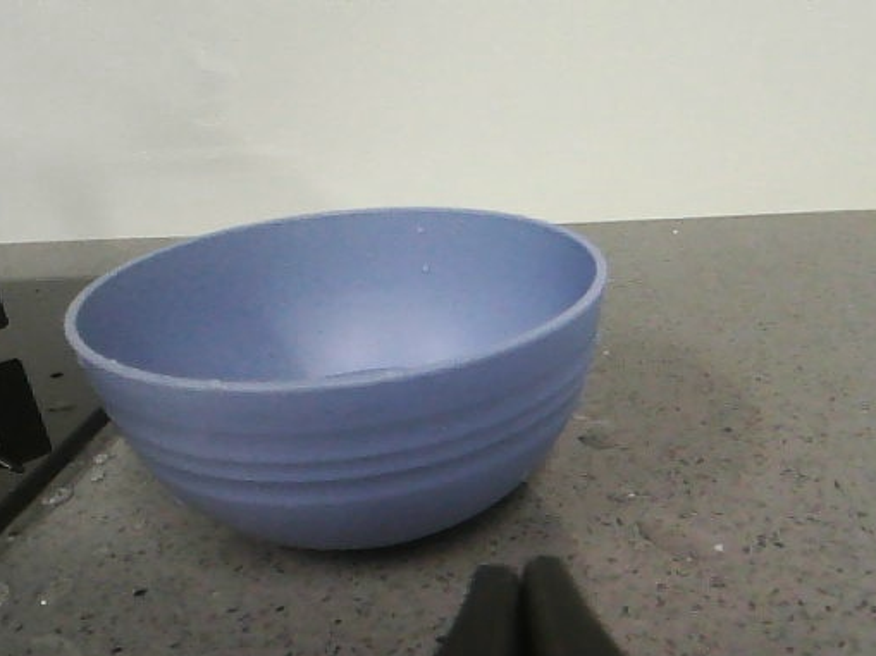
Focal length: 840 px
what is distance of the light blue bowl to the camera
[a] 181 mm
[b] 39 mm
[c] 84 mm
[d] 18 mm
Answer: a
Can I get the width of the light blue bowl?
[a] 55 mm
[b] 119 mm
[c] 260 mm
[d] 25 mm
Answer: b
